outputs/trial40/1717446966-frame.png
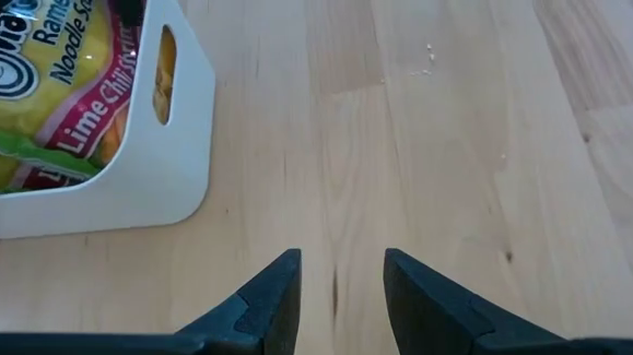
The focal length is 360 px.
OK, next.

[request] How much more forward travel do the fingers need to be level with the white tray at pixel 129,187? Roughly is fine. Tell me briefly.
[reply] 2 in ahead.
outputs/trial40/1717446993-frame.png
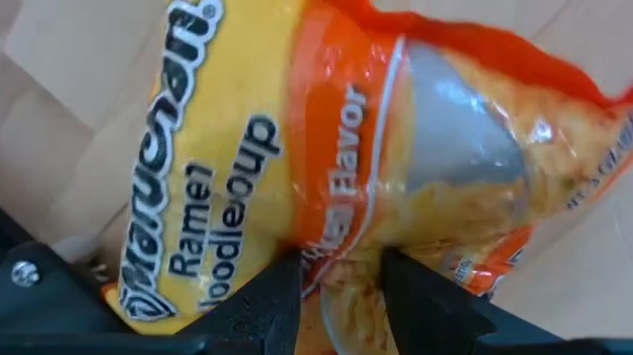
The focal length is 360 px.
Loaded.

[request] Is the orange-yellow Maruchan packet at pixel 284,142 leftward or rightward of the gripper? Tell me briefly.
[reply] Left.
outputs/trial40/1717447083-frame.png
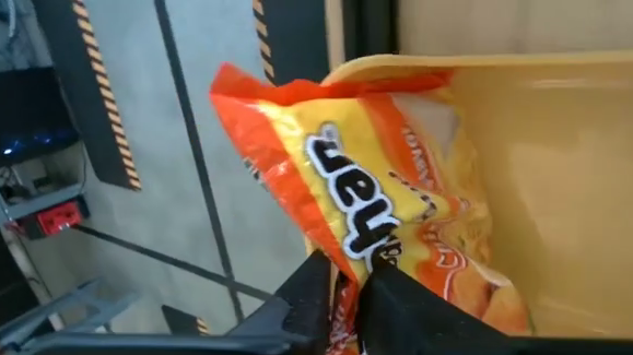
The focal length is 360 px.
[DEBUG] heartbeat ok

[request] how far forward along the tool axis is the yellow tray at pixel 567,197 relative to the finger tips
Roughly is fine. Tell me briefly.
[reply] Close to 2 in.
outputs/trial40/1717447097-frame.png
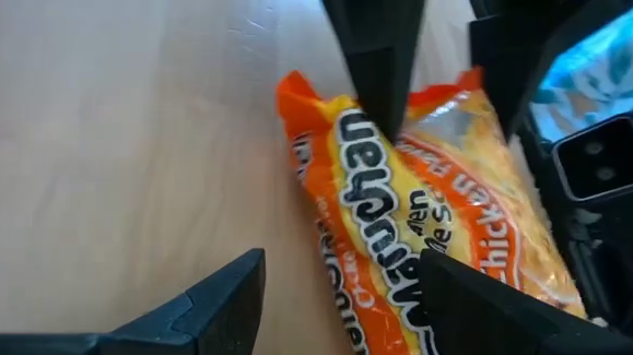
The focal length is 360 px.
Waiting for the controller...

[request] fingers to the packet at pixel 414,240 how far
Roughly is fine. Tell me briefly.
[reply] About 1 in.
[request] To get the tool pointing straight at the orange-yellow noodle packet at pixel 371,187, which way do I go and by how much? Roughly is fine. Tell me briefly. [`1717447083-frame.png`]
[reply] Just 0 in to the right and 1 in up.
